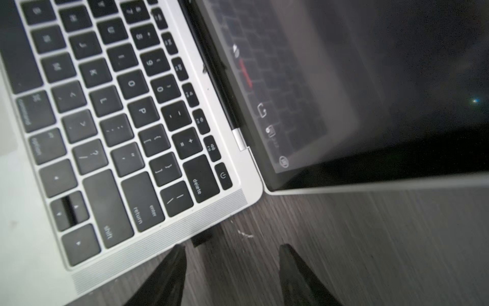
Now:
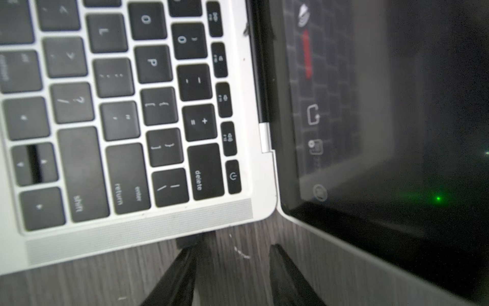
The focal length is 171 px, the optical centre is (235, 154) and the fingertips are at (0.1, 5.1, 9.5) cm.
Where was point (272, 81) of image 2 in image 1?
[232, 98]
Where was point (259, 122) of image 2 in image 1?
[231, 129]
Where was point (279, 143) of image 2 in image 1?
[251, 140]
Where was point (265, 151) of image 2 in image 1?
[242, 149]
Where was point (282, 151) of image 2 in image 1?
[254, 145]
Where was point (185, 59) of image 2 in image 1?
[165, 101]
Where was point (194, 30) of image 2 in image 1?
[167, 80]
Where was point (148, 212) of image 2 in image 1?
[164, 223]
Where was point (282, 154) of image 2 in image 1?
[255, 147]
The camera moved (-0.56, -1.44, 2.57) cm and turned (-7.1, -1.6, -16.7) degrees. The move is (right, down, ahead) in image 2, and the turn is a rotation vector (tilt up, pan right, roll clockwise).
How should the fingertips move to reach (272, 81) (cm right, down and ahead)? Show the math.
Same point in image 1: (232, 98)
Lens distortion: small, but non-square pixels can throw off triangulation
Depth ~ 8.7 cm
Right of the camera ~ 1.9 cm
Down from the camera ~ -3.4 cm
Offset = (right, down, depth) - fingertips = (1.9, -3.4, 8.7) - (0.1, 5.1, 9.5) = (1.8, -8.5, -0.8) cm
Would closing now pinch that exact spot? no
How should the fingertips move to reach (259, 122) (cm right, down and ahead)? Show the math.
Same point in image 1: (231, 129)
Lens distortion: small
Without the rotation = (231, 129) rotated by (7.1, 1.6, 16.7) degrees = (246, 108)
Shift in y = 108 - 122 = -14 px
Pixels from centre = 108 - 154 = -46 px
Depth = (focal length * move down - pixels from centre * move ahead) / shift = (171 * (-1.44) - (-46) * 2.57) / (-14) = (-246.24 - (-118.22)) / (-14) = -128.02 / (-14) = 9.1 cm
Right of the camera = (x - centre x) * depth / focal length = (259 - 235) * 9.1 / 171 = 1.3 cm
Down from the camera = (y - centre y) * depth / focal length = (122 - 154) * 9.1 / 171 = -1.7 cm
Offset = (right, down, depth) - fingertips = (1.3, -1.7, 9.1) - (0.1, 5.1, 9.5) = (1.2, -6.8, -0.4) cm
Would closing now pinch that exact spot? no
